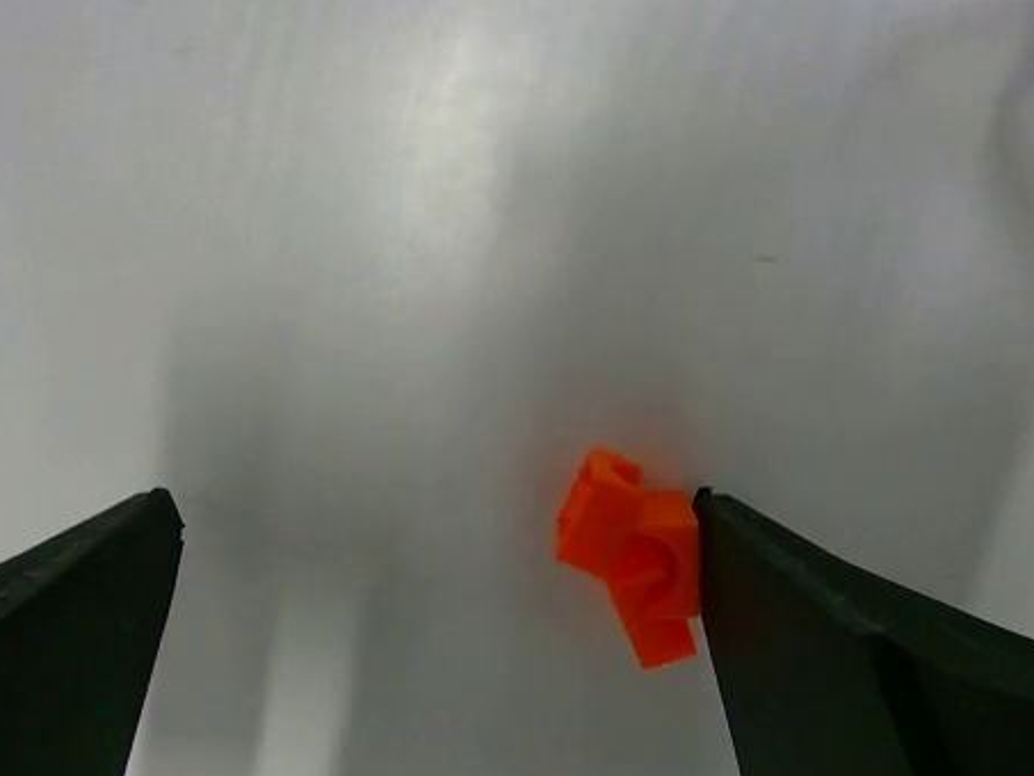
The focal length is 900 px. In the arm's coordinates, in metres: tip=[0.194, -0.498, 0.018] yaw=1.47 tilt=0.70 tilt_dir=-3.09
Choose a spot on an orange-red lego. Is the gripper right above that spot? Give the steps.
Orange-red lego: pixel (626, 553)
Going straight down, the gripper lands at: (434, 502)
Gap right in the picture ~ 0.033 m
Gap up in the picture ~ -0.004 m
Picture right, in the arm's axes = (cos(yaw), sin(yaw)) = (cos(1.47), sin(1.47)) = (0.101, 0.995)
Picture up, in the arm's axes = (-sin(yaw), cos(yaw)) = (-0.995, 0.101)
Move = gap right * picture right + gap up * picture up = 0.033 * (0.101, 0.995) + (-0.004) * (-0.995, 0.101) = (0.007, 0.032) m
Goal = tip + move = (0.194, -0.498) + (0.007, 0.032) = (0.201, -0.466) m
Length of the move = sqrt(0.007**2 + 0.032**2) = 0.033 m
Lined up (within 0.02 m)? 0.033 >= 0.02, so no
